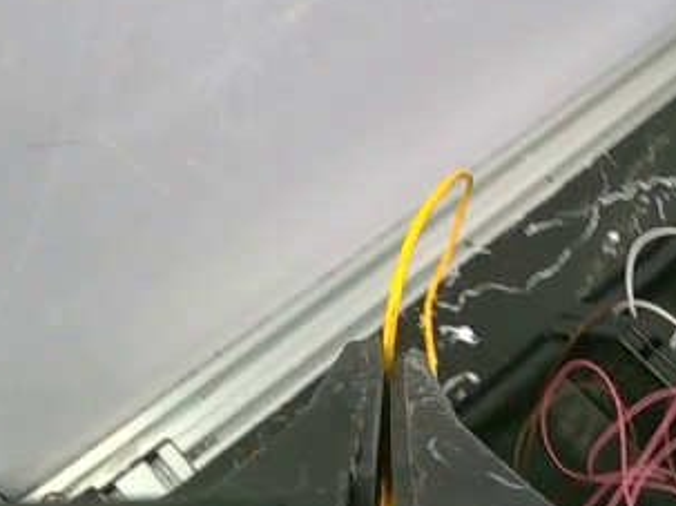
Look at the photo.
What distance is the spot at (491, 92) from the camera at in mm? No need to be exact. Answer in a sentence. The spot at (491, 92) sits 579 millimetres from the camera.
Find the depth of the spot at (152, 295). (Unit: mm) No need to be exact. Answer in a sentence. Along the camera's viewing axis, the spot at (152, 295) is 480 millimetres out.
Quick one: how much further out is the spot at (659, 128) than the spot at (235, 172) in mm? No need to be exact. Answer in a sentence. The difference in camera distance, the spot at (659, 128) minus the spot at (235, 172), is 183 millimetres.
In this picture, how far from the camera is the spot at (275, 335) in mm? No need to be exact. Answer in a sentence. From where the picture was taken, the spot at (275, 335) is about 573 millimetres away.
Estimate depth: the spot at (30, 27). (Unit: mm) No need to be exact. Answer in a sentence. The spot at (30, 27) sits 312 millimetres from the camera.
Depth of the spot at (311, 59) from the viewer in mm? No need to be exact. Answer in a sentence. The spot at (311, 59) appears at a camera distance of 426 millimetres.
